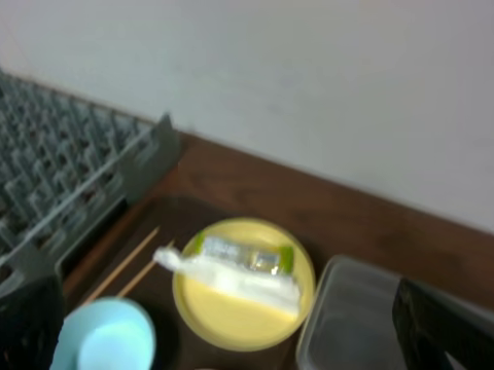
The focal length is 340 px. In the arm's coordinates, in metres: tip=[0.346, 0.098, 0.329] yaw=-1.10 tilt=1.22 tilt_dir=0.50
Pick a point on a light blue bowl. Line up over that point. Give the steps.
Light blue bowl: at (107, 340)
Going straight down, the gripper lands: below the image
Error right in the image ≈ -0.164 m
Error up in the image ≈ 0.108 m
Image right, in the arm's axes = (cos(yaw), sin(yaw)) = (cos(-1.10), sin(-1.10)) = (0.454, -0.891)
Image up, in the arm's axes = (-sin(yaw), cos(yaw)) = (0.891, 0.454)
Move = error right · image right + error up · image up = -0.164 · (0.454, -0.891) + 0.108 · (0.891, 0.454) = (0.022, 0.195) m
Goal = tip + move = (0.346, 0.098) + (0.022, 0.195) = (0.368, 0.293) m
Length of the move = √(0.022² + 0.195²) = 0.196 m
Lined up before moving (within 0.02 m)? 0.196 ≥ 0.02, so no
